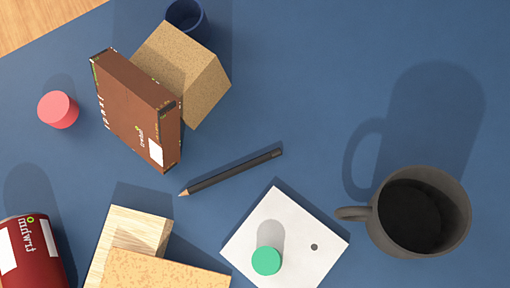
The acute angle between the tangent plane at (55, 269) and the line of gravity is 12 degrees.
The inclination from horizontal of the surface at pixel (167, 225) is 90 degrees.
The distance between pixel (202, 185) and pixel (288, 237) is 12.6 centimetres.
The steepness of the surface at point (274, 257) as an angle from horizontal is 0 degrees.
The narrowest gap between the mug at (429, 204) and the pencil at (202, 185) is 10.4 centimetres.
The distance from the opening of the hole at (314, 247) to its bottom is 0.8 centimetres.
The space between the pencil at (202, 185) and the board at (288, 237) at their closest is 3.3 centimetres.
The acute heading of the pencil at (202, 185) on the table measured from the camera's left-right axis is 22 degrees.
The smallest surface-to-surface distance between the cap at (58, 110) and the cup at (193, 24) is 16.7 centimetres.
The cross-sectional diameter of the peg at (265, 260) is 3.2 centimetres.
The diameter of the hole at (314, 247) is 0.8 centimetres.
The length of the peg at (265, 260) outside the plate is 2.7 centimetres.
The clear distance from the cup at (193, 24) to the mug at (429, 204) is 29.5 centimetres.
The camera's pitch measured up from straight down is 19 degrees.
